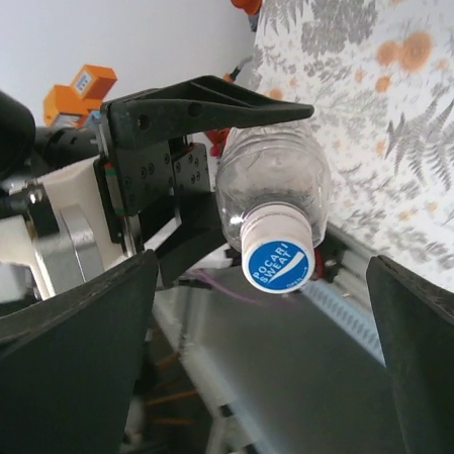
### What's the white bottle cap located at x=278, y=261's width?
Approx. 2.8 centimeters.

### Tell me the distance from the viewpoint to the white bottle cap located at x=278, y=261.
Approx. 15.8 centimeters.

